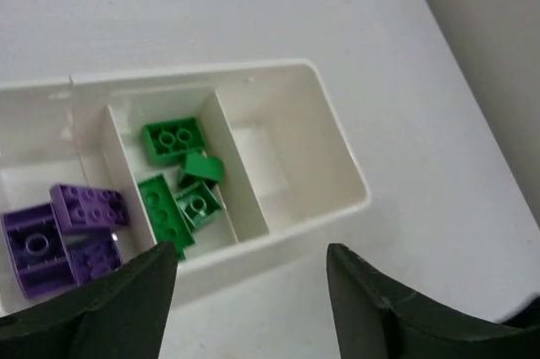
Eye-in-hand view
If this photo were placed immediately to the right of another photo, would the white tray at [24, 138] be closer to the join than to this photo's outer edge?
yes
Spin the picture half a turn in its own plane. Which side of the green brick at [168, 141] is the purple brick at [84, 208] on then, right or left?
right
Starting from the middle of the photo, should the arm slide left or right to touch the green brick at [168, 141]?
left
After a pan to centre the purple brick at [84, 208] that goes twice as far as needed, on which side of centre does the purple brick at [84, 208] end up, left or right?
right
